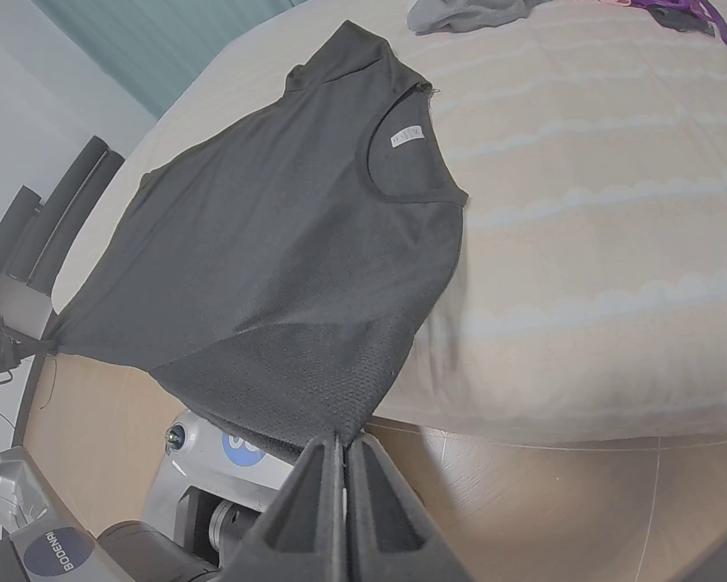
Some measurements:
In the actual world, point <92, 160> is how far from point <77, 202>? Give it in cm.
About 35.2 centimetres, straight-line.
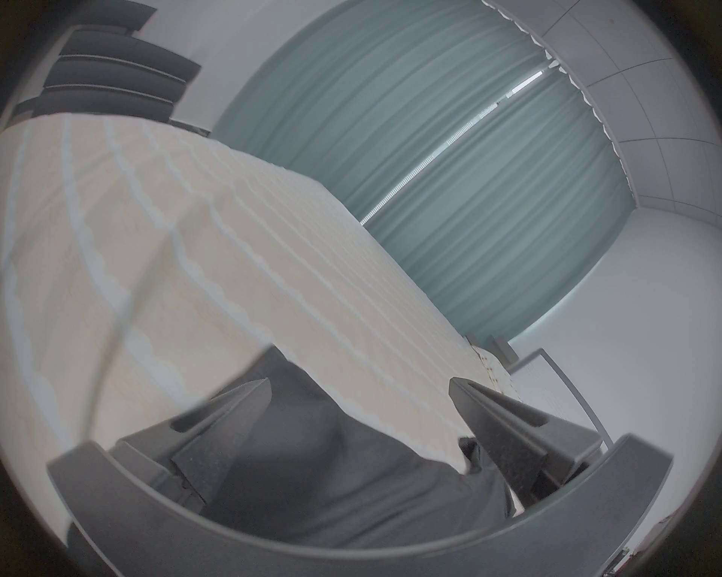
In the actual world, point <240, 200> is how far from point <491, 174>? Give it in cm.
About 149.1 centimetres, straight-line.
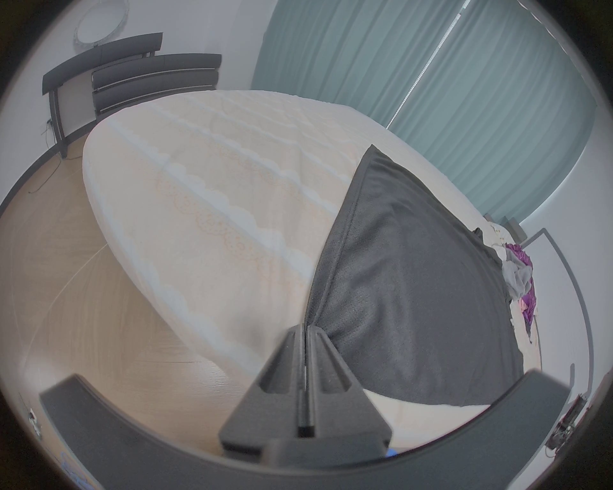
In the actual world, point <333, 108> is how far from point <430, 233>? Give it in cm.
About 73.3 centimetres, straight-line.
